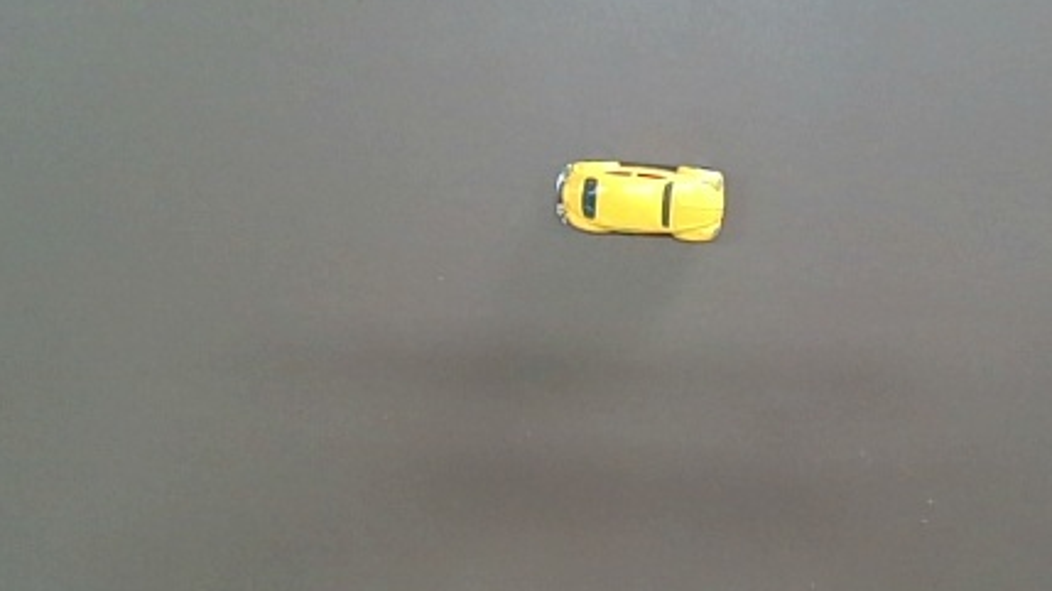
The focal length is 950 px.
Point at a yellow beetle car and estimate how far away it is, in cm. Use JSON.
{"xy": [604, 197], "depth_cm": 60.7}
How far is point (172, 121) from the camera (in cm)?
64.1
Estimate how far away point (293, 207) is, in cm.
65.1
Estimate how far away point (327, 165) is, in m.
0.644
